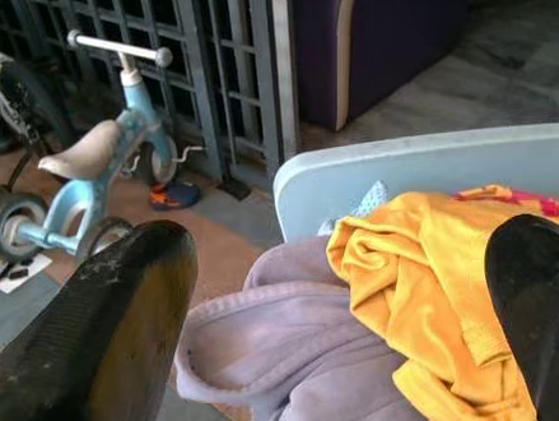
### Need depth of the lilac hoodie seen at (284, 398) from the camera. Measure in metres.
approximately 0.251 metres

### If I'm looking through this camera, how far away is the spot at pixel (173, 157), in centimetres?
approximately 117.5 centimetres

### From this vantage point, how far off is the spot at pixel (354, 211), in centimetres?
approximately 39.2 centimetres

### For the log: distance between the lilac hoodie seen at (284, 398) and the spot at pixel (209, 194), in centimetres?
approximately 93.9 centimetres

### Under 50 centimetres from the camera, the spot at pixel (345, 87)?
no

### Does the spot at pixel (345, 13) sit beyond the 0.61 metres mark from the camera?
yes

